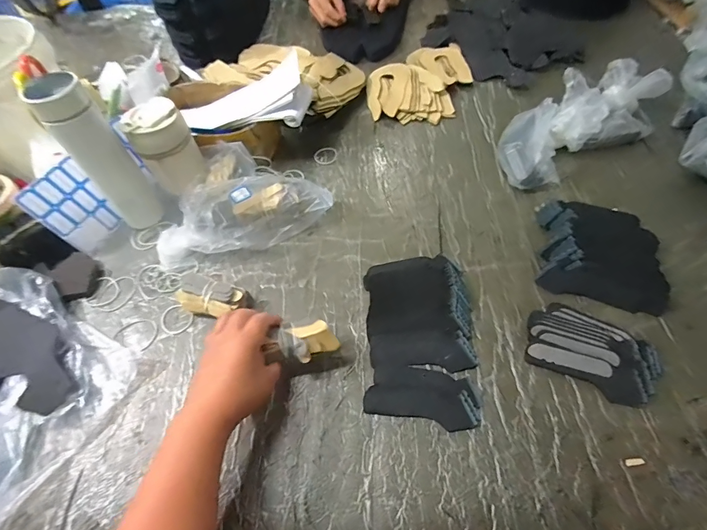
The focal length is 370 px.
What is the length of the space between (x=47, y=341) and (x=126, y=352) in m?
0.095

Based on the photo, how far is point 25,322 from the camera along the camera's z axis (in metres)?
0.486

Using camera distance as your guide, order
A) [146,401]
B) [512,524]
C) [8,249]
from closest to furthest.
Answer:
[512,524] → [146,401] → [8,249]

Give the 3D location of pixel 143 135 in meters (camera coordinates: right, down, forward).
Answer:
(-0.284, -0.175, 0.506)

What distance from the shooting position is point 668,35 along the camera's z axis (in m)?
0.752

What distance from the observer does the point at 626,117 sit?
0.581 m

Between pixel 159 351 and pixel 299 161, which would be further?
pixel 299 161

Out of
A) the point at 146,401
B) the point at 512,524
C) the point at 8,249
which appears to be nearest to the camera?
the point at 512,524

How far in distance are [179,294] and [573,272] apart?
515 millimetres

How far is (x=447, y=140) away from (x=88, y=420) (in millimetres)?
669

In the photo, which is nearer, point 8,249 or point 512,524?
point 512,524

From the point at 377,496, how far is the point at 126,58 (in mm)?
1059

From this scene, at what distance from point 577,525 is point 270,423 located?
0.322 meters

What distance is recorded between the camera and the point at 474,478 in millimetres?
383

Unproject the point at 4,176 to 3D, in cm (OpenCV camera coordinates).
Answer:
(-54.7, -13.9, 58.7)

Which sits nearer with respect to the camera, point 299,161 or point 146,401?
point 146,401

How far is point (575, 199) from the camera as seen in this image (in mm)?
572

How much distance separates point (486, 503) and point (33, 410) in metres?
0.506

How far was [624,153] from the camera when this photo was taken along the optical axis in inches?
23.55

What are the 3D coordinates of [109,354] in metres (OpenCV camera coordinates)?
(-0.313, 0.115, 0.481)

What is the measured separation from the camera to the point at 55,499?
0.401 metres

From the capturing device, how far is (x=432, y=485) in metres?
0.383

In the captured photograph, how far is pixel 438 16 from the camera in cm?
84.7
